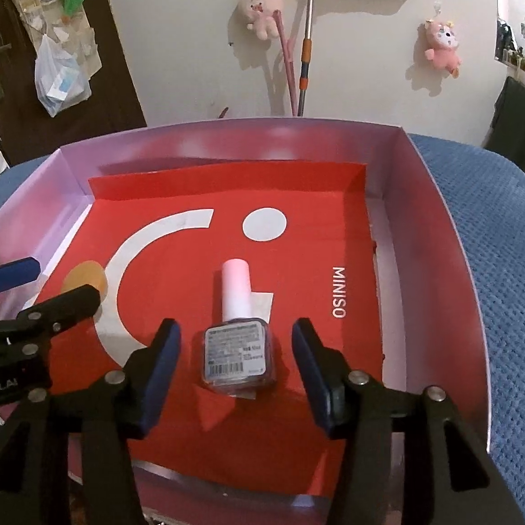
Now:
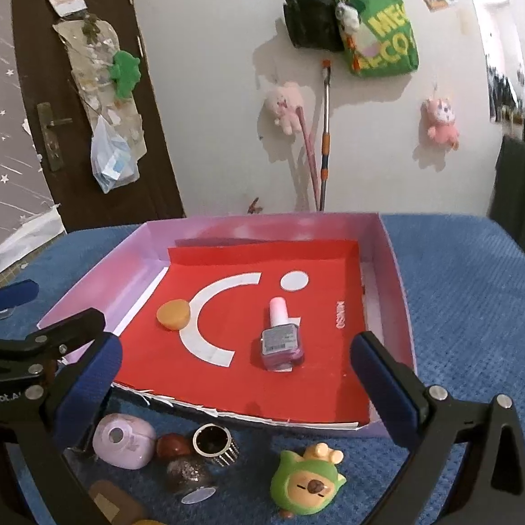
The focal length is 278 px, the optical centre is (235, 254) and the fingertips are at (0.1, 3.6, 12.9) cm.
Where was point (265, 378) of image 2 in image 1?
[211, 408]
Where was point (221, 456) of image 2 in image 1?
out of view
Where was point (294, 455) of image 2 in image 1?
out of view
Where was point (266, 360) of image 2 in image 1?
[211, 386]
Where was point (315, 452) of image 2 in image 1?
out of view
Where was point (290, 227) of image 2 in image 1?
[261, 140]
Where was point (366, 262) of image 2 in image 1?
[373, 199]
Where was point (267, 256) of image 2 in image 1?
[224, 183]
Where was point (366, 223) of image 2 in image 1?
[380, 140]
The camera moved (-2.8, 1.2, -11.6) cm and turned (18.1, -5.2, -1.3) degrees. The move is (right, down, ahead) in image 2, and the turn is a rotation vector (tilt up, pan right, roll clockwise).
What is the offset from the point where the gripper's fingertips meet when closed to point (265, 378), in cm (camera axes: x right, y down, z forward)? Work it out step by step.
In image 1: (211, 408)
Lens distortion: large, but it has little effect on this depth
Without the rotation = (211, 408) rotated by (-18.1, 5.2, 1.3) degrees = (228, 551)
Disparity in y = 551 - 378 = 173 px
Pixels from centre = 551 - 254 = 297 px
Depth = (focal length * move down - pixels from centre * move ahead) / disparity = (278 * 1.2 - 297 * (-11.6)) / 173 = (333.6 - (-3445.2)) / 173 = 3778.8 / 173 = 21.8 cm
Right of the camera ~ 2.5 cm
Down from the camera ~ 10.5 cm
From the fingertips = (right, down, depth) - fingertips = (2.5, 10.5, 21.8) - (0.1, 3.6, 12.9) = (2.4, 6.9, 8.9) cm
Would the fingertips close on that exact spot? no
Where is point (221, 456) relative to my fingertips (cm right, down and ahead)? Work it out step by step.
In image 1: out of view, so can't triangulate
Estimated depth ~ 14.2 cm
Right of the camera ~ -0.9 cm
Down from the camera ~ 12.8 cm
From the fingertips = (right, down, depth) - fingertips = (-0.9, 12.8, 14.2) - (0.1, 3.6, 12.9) = (-1.0, 9.2, 1.3) cm
Would the fingertips close on that exact spot? no
